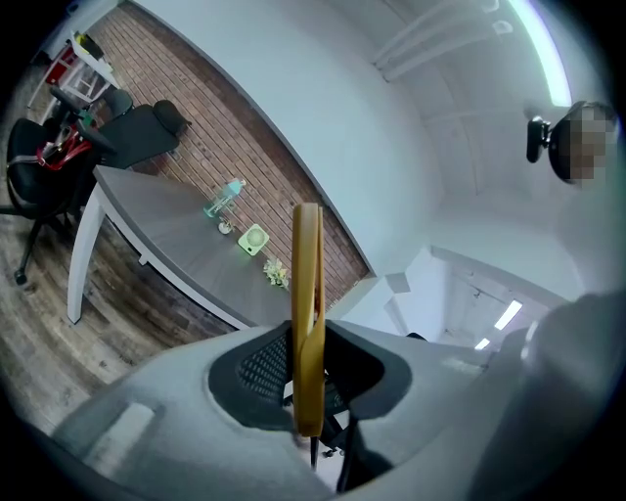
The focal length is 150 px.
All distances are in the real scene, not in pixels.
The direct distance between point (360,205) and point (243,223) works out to 958 mm.
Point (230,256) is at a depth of 590 mm.
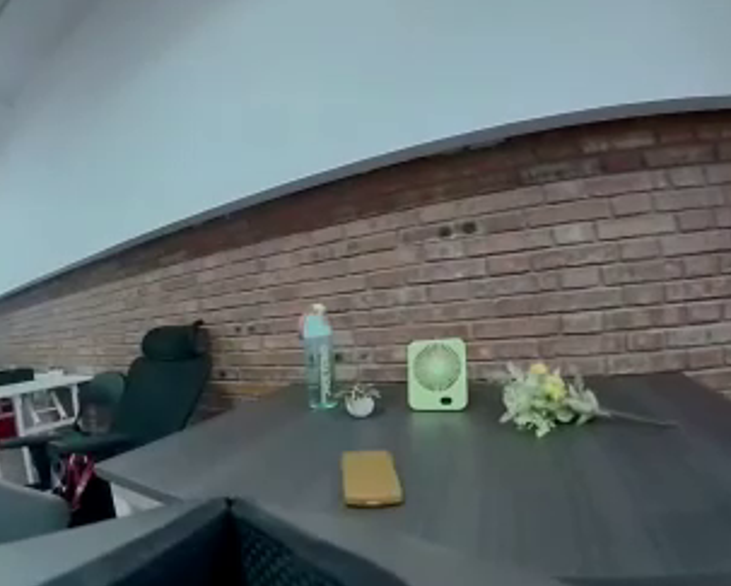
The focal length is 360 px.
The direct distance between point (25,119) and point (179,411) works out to 2656 mm.
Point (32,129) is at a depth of 1774 mm.
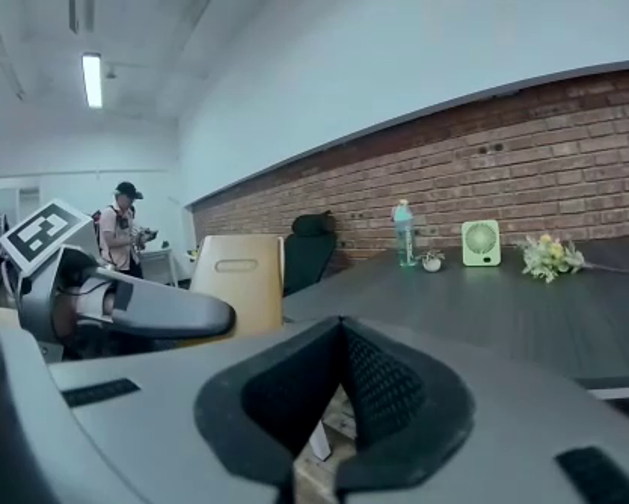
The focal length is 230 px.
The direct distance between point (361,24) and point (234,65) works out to 1698 mm.
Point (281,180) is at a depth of 1853 mm.
